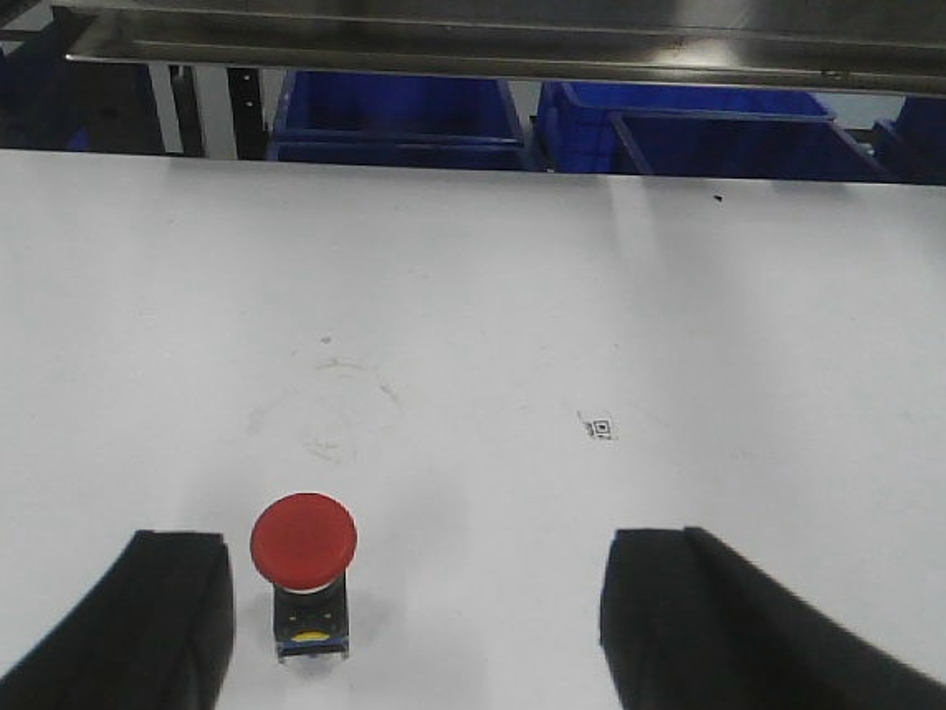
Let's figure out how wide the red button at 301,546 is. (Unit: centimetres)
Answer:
About 3.7 cm
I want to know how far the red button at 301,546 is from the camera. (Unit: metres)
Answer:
About 0.293 m
